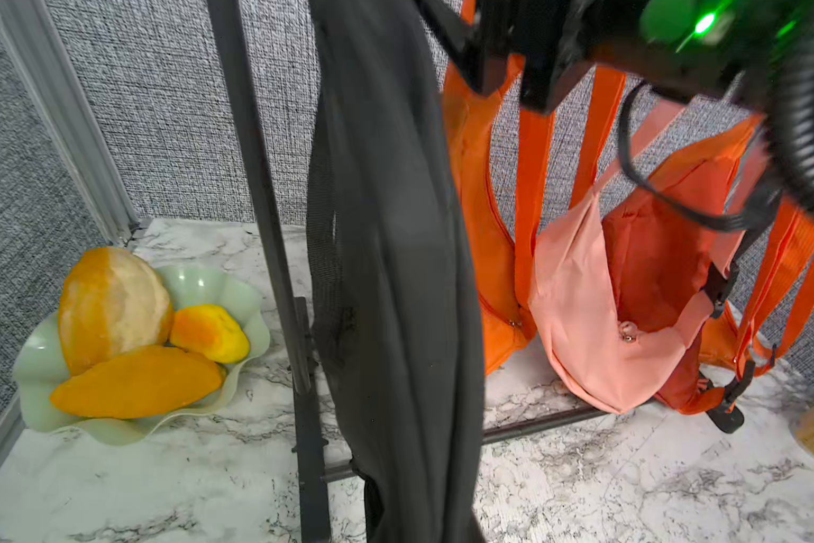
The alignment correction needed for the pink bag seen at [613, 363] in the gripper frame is 23.0cm right and 15.9cm down.
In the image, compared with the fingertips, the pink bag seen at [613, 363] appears higher.
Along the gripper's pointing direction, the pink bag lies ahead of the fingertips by 29.1cm.
